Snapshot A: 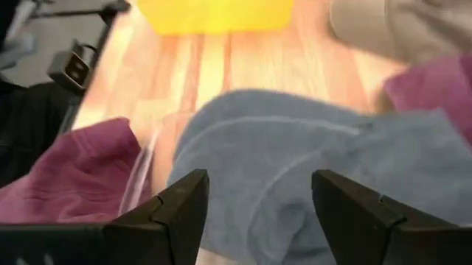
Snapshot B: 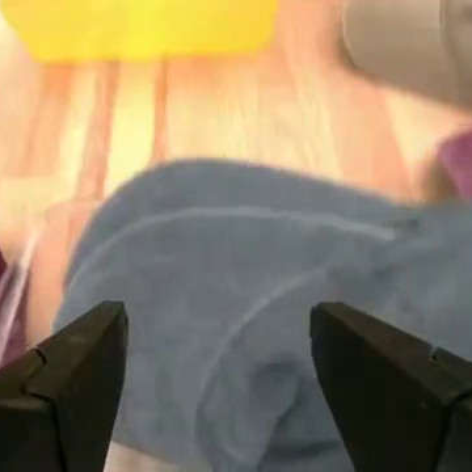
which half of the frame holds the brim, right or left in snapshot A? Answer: right
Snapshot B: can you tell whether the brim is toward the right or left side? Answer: right
